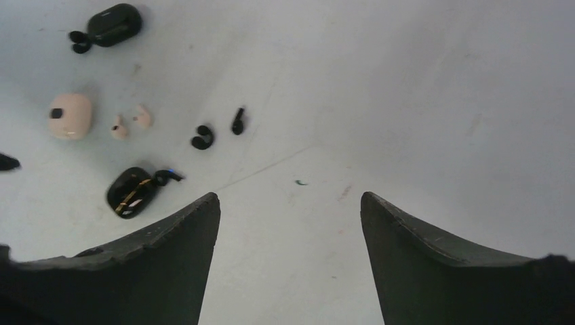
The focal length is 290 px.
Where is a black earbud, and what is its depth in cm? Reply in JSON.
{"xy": [202, 141], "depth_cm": 31.0}
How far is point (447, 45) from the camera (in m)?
0.294
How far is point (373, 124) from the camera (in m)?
0.296
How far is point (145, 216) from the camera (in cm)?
32.0
